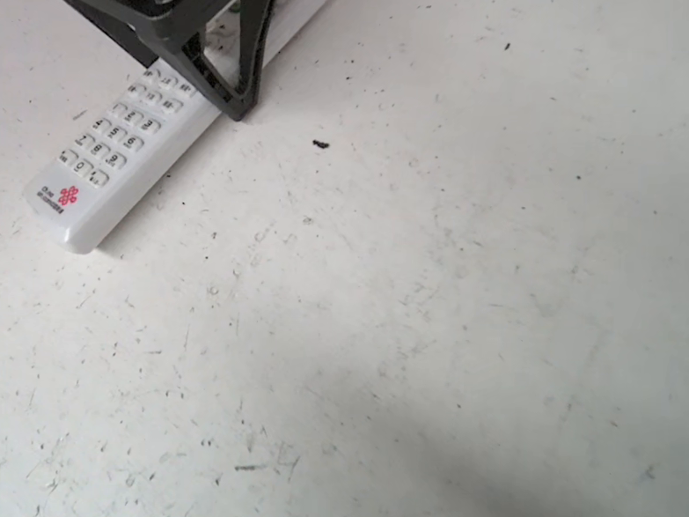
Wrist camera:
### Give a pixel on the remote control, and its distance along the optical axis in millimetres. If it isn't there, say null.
106,168, 244 mm

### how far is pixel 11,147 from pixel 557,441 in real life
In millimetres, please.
~271 mm

